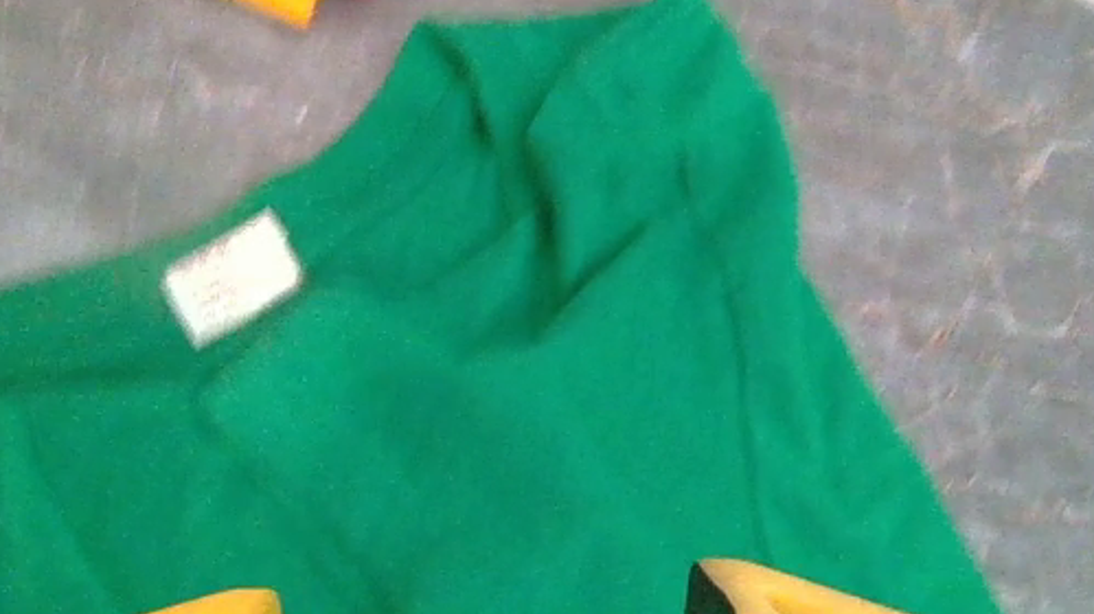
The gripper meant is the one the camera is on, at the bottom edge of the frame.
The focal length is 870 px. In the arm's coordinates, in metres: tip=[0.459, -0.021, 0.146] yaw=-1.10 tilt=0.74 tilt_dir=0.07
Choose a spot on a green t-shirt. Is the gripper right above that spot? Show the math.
Green t-shirt: pixel (553, 376)
Spot straight below the gripper: (316, 539)
Gap right in the image ≈ 0.064 m
Gap up in the image ≈ 0.042 m
Image right, in the arm's axes = (cos(yaw), sin(yaw)) = (cos(-1.10), sin(-1.10)) = (0.454, -0.891)
Image up, in the arm's axes = (-sin(yaw), cos(yaw)) = (0.891, 0.454)
Move = gap right · image right + gap up · image up = 0.064 · (0.454, -0.891) + 0.042 · (0.891, 0.454) = (0.066, -0.038) m
New position = tip + move = (0.459, -0.021) + (0.066, -0.038) = (0.525, -0.059) m
Distance to move = √(0.066² + (-0.038)²) = 0.076 m
Lined up (within 0.02 m)? 0.076 ≥ 0.02, so no
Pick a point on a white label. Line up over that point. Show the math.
White label: pixel (242, 275)
Spot straight below the gripper: (316, 539)
Gap right in the image ≈ -0.021 m
Gap up in the image ≈ 0.067 m
Image right, in the arm's axes = (cos(yaw), sin(yaw)) = (cos(-1.10), sin(-1.10)) = (0.454, -0.891)
Image up, in the arm's axes = (-sin(yaw), cos(yaw)) = (0.891, 0.454)
Move = gap right · image right + gap up · image up = -0.021 · (0.454, -0.891) + 0.067 · (0.891, 0.454) = (0.050, 0.049) m
New position = tip + move = (0.459, -0.021) + (0.050, 0.049) = (0.509, 0.028) m
Distance to move = √(0.050² + 0.049²) = 0.070 m
Lined up to begin with (within 0.02 m)? 0.070 ≥ 0.02, so no
